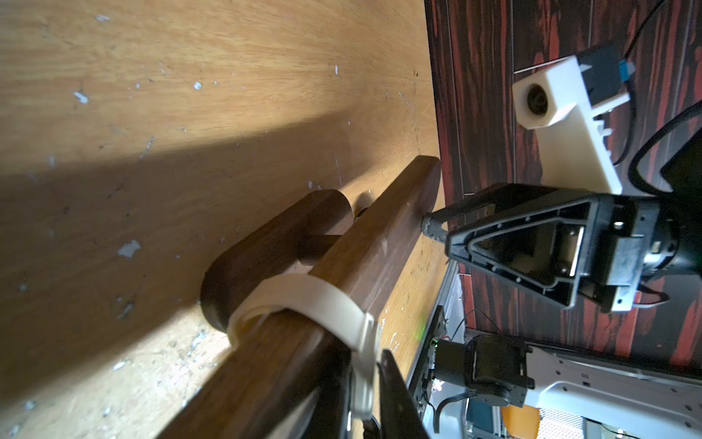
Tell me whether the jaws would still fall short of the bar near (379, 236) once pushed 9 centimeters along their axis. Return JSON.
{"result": false}
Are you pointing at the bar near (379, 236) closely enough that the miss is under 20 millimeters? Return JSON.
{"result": false}
